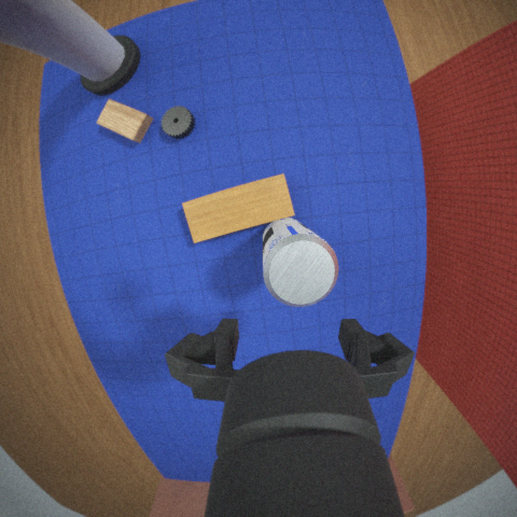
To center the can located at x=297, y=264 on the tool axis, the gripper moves 0.6 cm to the right and 2.7 cm up.
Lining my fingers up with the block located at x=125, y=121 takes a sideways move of 18.3 cm to the left.
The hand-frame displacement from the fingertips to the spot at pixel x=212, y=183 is 8.0 cm to the left, 7.3 cm up and 17.2 cm forward.
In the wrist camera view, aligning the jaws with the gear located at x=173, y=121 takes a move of 12.2 cm to the left and 14.9 cm up.
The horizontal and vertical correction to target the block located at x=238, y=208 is 4.6 cm to the left and 4.8 cm up.
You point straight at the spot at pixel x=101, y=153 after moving 23.3 cm to the left and 12.6 cm up.
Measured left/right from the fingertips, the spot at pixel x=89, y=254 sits 26.4 cm to the left.
